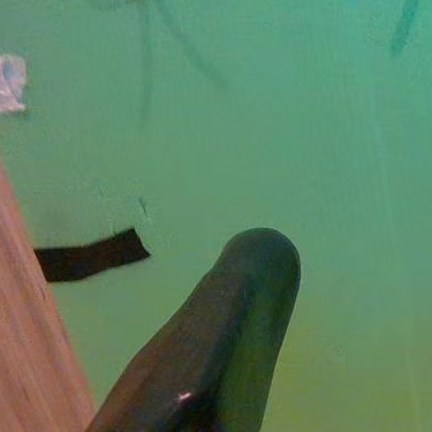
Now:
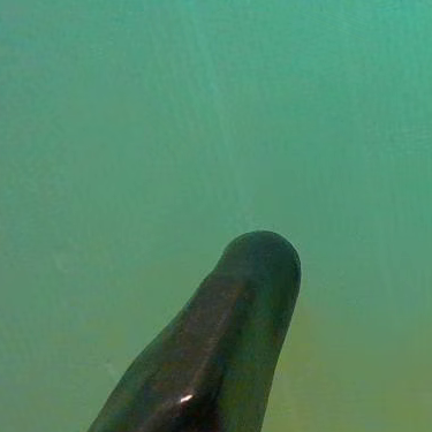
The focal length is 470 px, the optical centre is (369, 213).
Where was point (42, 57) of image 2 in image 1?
[207, 115]
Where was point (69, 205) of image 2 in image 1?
[217, 231]
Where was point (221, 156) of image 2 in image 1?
[337, 200]
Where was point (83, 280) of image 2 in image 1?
hidden
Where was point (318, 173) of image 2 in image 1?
[419, 221]
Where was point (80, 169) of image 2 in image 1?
[226, 203]
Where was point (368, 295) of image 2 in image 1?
out of view
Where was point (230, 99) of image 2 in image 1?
[348, 153]
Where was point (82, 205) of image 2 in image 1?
[226, 232]
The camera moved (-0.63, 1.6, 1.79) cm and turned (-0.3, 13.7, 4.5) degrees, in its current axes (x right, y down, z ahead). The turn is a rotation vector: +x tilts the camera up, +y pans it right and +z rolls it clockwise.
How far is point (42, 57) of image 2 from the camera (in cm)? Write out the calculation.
In image 1: (207, 115)
Lens distortion: small
Without the rotation = (207, 115) rotated by (0.3, -13.7, -4.5) degrees = (58, 119)
Disparity in y = 119 - 57 = 62 px
Pixels from centre = 119 - 213 = -94 px
Depth = (focal length * move down - pixels from centre * move ahead) / disparity = (470 * 1.6 - (-94) * 1.79) / 62 = (752 - (-168.26)) / 62 = 920.26 / 62 = 14.8 cm
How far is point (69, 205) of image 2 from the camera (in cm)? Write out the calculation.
In image 1: (217, 231)
Lens distortion: small
Without the rotation = (217, 231) rotated by (0.3, -13.7, -4.5) degrees = (82, 249)
Disparity in y = 249 - 205 = 44 px
Pixels from centre = 249 - 213 = 36 px
Depth = (focal length * move down - pixels from centre * move ahead) / disparity = (470 * 1.6 - 36 * 1.79) / 44 = (752 - 64.44) / 44 = 687.56 / 44 = 15.6 cm
